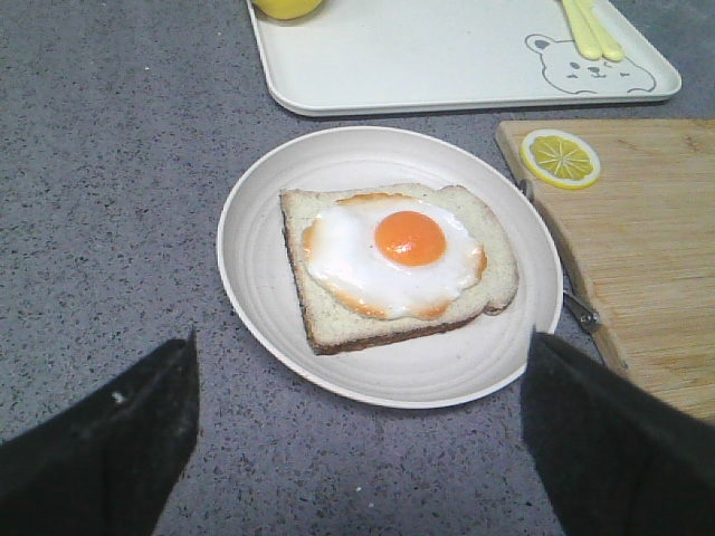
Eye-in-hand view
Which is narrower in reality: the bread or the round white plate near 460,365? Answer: the bread
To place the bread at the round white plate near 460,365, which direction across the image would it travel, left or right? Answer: right
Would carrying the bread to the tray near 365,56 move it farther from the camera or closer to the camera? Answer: farther
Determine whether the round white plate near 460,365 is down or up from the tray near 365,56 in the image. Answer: down
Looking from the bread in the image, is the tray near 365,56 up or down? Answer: up
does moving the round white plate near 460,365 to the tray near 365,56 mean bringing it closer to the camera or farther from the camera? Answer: farther
